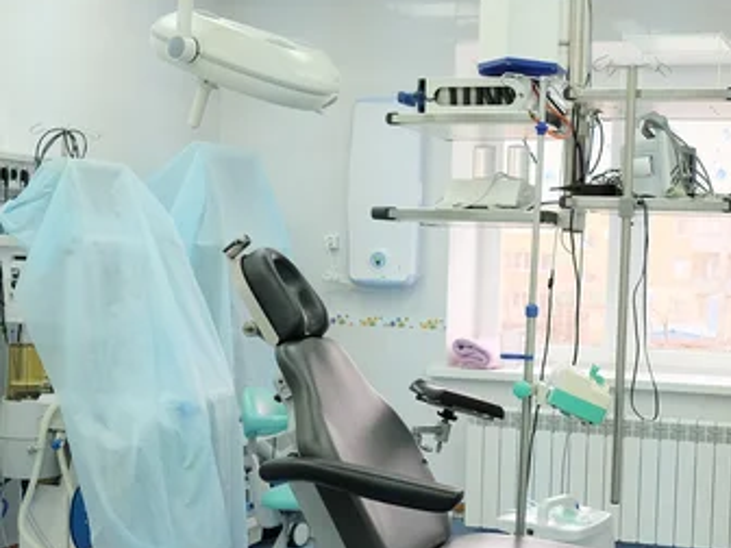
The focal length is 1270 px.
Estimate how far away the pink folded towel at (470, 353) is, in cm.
546.1
